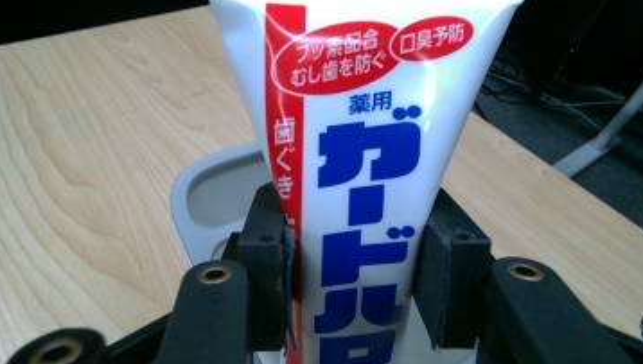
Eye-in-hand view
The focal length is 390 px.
Distance of the tube at (367, 135) from the lens?
7.5cm.
Distance of the surface at (216, 97) from the lens?
36.4cm.
Distance of the surface at (227, 329) from the lens?
5.6cm.
Distance of the surface at (523, 137) from the lens?
152.6cm.
Distance of the surface at (367, 92) from the lens?
7.1cm.
Distance of the surface at (361, 230) from the lens?
8.1cm.
Tell me how far into the scene the surface at (457, 302) sits, measured from the camera.
7.5cm.
Depth of the surface at (300, 113) from the viewer?
7.3cm.
